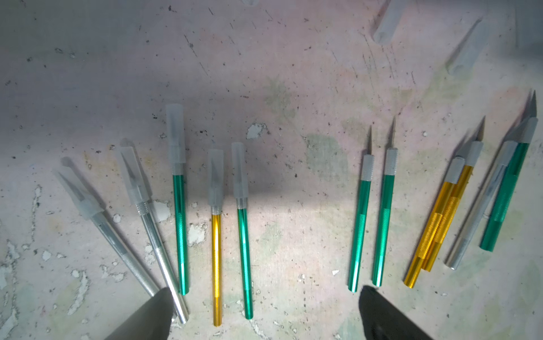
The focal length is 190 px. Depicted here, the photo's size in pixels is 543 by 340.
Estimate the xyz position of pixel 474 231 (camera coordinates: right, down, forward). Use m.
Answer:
(0.184, 0.041, 0.167)

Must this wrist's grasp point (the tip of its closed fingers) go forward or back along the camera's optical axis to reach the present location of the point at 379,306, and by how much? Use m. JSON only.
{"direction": "back", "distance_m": 0.018}

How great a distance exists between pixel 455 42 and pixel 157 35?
22.8 cm

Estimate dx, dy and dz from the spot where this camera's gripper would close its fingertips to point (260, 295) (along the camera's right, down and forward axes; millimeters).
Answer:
(-5, 44, 73)

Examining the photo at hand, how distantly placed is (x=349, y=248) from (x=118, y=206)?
0.194 m

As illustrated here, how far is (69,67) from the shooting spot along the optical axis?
5.29 inches

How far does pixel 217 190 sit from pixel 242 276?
2.86 inches

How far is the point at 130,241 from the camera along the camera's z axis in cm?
15.4

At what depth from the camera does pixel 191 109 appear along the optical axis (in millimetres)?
144

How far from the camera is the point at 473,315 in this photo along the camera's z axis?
0.187 meters

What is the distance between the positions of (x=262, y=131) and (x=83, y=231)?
15.8cm

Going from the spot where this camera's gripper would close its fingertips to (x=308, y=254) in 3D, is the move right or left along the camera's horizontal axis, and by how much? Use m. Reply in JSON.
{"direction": "right", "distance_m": 0.037}

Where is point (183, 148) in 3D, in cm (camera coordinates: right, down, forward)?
(-6.2, -2.2, 14.3)

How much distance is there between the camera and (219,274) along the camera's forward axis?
15.9 centimetres

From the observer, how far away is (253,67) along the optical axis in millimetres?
143

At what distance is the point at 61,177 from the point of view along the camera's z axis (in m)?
0.143

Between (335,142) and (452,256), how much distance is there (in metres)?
0.147

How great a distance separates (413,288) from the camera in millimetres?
178

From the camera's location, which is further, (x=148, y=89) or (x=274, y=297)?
(x=274, y=297)

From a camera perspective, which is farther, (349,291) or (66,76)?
(349,291)

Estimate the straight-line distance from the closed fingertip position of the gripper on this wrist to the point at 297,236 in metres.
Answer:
0.073

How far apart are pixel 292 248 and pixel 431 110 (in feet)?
0.520

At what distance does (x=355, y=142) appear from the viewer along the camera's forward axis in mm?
156

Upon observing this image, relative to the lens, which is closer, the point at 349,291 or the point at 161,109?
the point at 161,109

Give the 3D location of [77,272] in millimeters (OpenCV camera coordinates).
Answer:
(-152, 68, 153)
